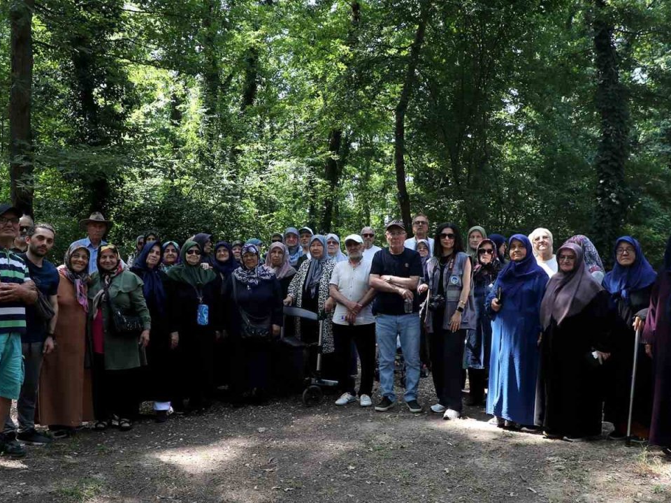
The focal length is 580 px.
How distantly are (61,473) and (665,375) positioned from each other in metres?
4.98

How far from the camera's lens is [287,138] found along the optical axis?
1839 centimetres

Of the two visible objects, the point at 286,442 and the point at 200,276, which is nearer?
the point at 286,442

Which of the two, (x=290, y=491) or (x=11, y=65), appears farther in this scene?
(x=11, y=65)

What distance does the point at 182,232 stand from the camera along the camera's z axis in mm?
12618

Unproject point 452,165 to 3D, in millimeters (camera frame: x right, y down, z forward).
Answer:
(2893, -2114, 14232)

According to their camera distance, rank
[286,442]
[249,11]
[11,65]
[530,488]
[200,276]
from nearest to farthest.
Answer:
[530,488] → [286,442] → [200,276] → [11,65] → [249,11]

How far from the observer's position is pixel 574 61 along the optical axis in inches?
621

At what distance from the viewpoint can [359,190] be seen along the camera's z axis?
74.6 ft

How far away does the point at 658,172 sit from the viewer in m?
16.2

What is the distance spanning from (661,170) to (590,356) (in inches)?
532

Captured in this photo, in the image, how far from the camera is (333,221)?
23.1 m

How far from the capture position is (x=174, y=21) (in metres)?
11.1

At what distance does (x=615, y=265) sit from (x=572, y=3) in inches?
477

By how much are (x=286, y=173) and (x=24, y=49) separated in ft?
22.8

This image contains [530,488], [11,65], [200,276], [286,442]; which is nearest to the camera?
[530,488]

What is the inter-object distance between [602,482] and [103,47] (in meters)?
11.5

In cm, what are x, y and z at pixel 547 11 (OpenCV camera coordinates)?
(457, -517, 1237)

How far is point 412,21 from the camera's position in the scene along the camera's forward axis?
1225 centimetres

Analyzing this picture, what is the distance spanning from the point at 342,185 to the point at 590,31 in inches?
388

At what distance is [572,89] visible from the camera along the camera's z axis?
52.8ft

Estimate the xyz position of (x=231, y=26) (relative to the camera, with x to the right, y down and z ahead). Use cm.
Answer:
(-241, -521, 1344)
